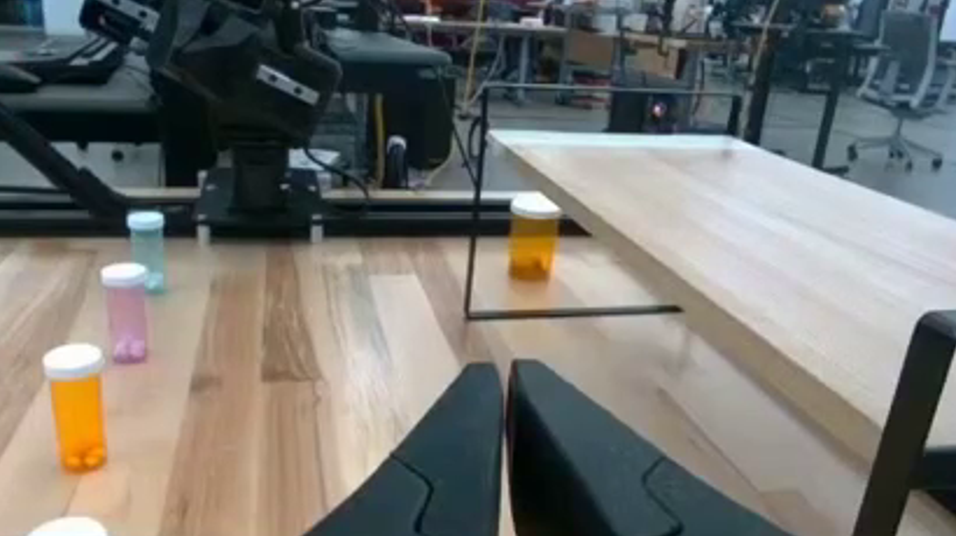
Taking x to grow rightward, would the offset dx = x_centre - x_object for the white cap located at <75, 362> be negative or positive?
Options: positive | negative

positive

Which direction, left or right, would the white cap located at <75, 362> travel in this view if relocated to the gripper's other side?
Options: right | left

right

